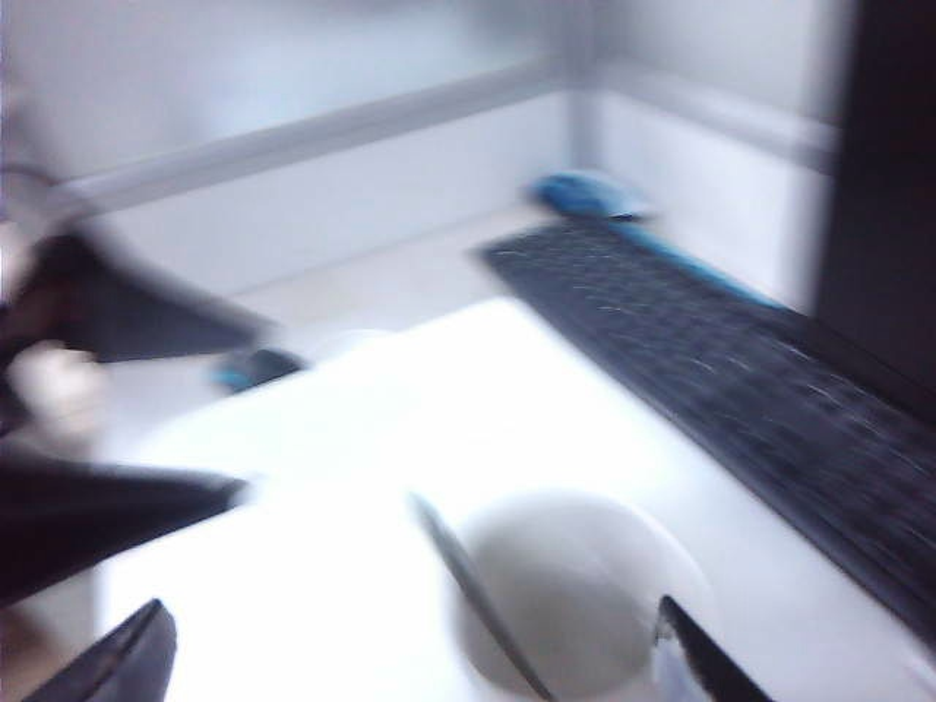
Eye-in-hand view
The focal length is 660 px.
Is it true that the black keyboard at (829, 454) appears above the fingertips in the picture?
Yes.

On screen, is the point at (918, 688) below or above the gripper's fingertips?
Below.

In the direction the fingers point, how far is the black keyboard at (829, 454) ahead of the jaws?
22.9 cm.

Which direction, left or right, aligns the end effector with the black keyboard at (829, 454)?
Right.

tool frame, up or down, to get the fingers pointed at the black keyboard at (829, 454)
Down.

